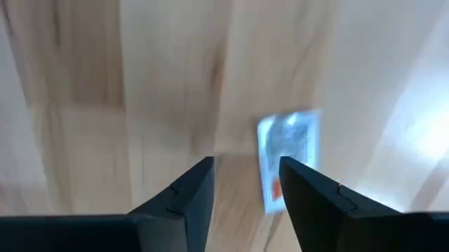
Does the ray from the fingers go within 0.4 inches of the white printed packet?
no
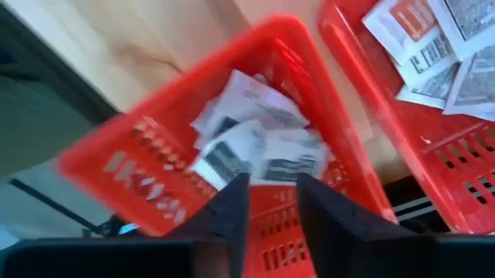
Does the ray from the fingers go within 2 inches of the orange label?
no
